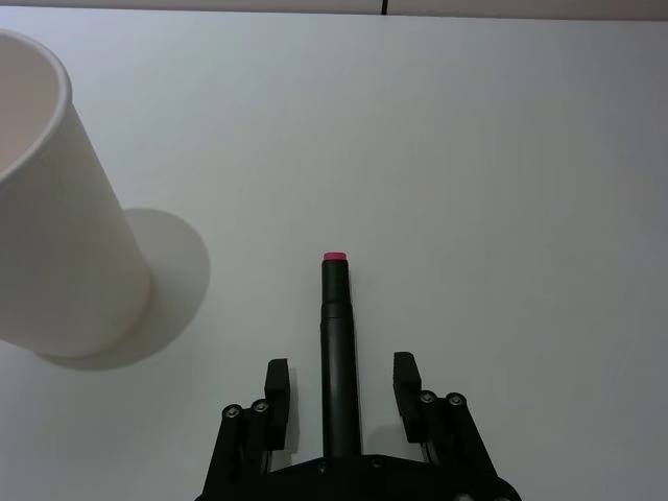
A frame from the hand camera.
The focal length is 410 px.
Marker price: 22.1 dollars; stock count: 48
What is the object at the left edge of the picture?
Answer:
It is a plain white cup.
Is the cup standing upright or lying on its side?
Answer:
The cup is standing upright.
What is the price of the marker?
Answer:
22.1 dollars
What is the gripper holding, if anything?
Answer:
The gripper isn't holding anything; its jaws are open on either side of a black pen-like object.
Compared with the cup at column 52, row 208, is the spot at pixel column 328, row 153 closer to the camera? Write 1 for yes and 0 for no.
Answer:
0
